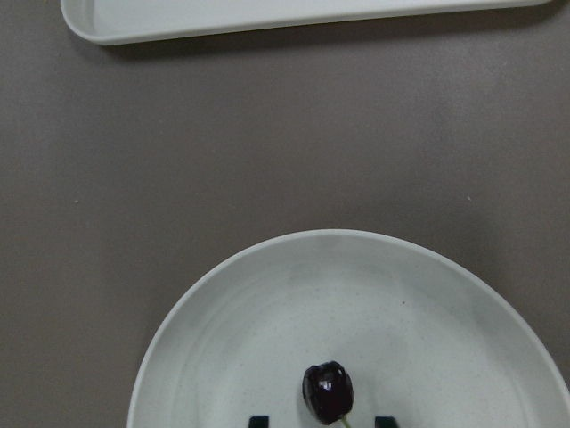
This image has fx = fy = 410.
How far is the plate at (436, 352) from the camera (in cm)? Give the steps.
True span: about 16.7 cm
Edges: (158, 329), (530, 329)
Apparent span = 530 - 158 = 372 px
Depth = focal length * true span / apparent span = 410 * 16.7 / 372 = 18.4 cm
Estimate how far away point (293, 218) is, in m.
0.225
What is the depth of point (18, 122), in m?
0.267
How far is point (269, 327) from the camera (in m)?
0.212
